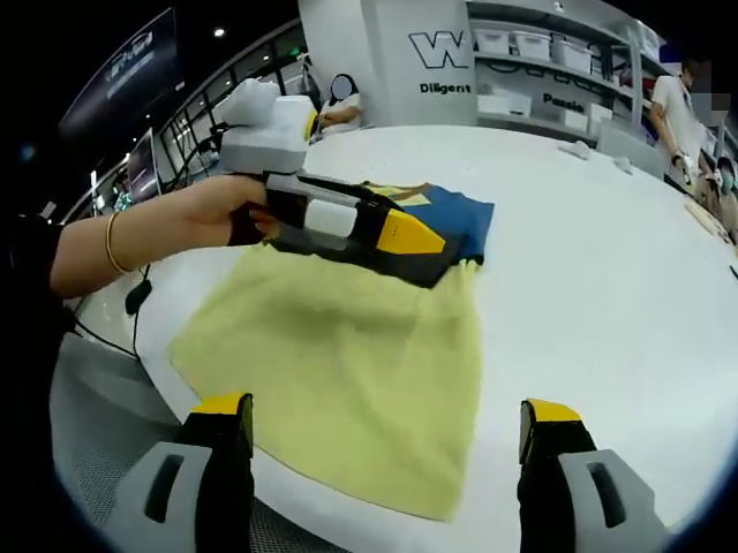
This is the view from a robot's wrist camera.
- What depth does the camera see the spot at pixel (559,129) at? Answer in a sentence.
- The z-distance from the camera to the spot at pixel (559,129) is 125.1 centimeters.
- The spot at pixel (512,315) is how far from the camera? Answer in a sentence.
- From the look of it, the spot at pixel (512,315) is 20.0 centimeters from the camera.
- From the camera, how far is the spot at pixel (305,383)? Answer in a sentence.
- Seen from the camera, the spot at pixel (305,383) lies at a depth of 18.8 centimeters.
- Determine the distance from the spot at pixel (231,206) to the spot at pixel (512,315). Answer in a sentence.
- The estimated distance from the spot at pixel (512,315) to the spot at pixel (231,206) is 25.3 centimeters.
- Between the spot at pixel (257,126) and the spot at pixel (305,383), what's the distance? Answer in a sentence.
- The Euclidean distance from the spot at pixel (257,126) to the spot at pixel (305,383) measures 20.4 centimeters.
